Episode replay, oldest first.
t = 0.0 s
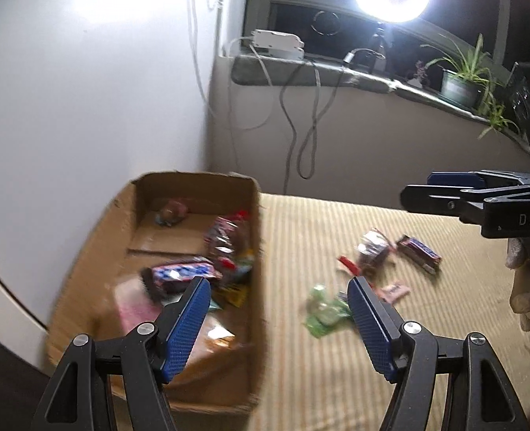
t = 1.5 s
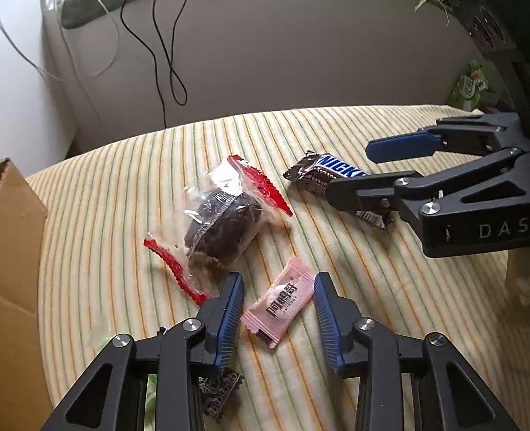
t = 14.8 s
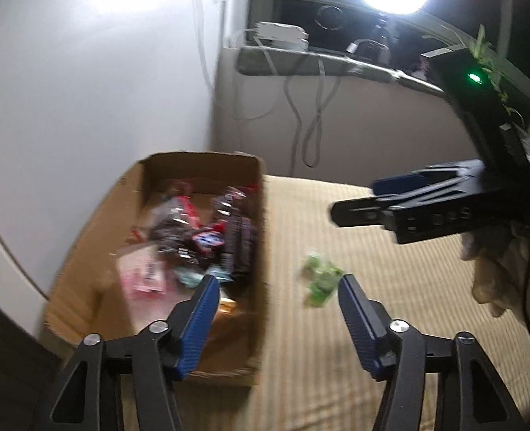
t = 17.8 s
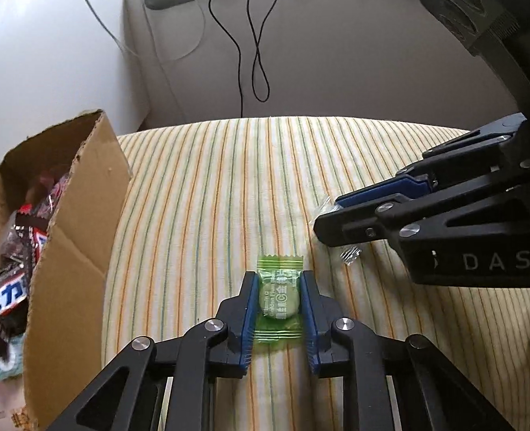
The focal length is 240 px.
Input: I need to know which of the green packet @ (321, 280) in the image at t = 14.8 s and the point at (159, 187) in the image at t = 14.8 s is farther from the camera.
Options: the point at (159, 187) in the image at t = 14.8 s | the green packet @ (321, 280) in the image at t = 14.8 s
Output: the point at (159, 187) in the image at t = 14.8 s
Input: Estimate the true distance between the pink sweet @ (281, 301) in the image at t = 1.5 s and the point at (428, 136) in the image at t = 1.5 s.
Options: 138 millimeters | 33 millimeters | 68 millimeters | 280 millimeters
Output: 138 millimeters
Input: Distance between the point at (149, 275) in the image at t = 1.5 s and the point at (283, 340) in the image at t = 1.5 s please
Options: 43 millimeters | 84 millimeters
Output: 84 millimeters
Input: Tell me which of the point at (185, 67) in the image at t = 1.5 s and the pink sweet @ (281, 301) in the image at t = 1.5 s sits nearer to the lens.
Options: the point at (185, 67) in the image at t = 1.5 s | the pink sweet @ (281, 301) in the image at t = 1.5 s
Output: the pink sweet @ (281, 301) in the image at t = 1.5 s
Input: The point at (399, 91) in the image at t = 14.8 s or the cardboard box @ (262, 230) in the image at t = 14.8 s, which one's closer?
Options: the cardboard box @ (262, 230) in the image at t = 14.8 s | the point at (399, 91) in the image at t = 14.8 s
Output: the cardboard box @ (262, 230) in the image at t = 14.8 s
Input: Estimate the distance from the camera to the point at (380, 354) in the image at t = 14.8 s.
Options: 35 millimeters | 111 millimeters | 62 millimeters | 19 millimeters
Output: 62 millimeters
